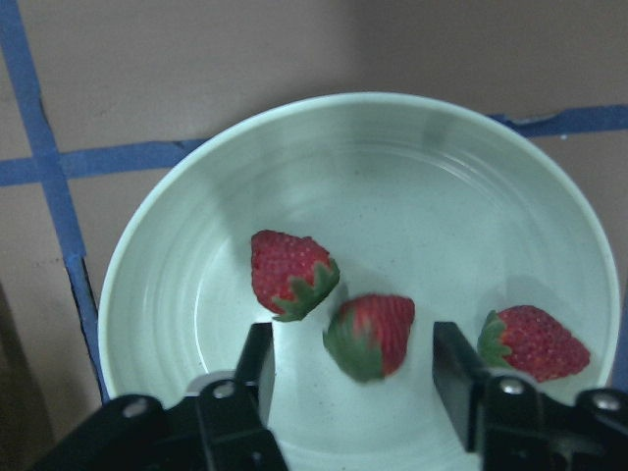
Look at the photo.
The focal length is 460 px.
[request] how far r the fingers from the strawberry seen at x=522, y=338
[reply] 6.6 cm
